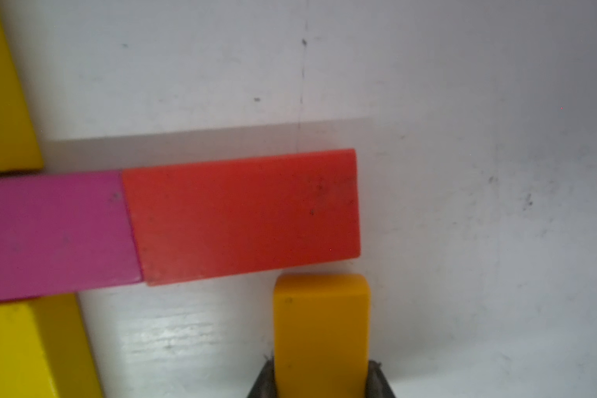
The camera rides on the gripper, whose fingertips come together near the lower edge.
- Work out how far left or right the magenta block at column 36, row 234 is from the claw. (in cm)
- left: 6.7 centimeters
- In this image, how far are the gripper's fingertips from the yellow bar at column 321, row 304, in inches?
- around 1.4 inches
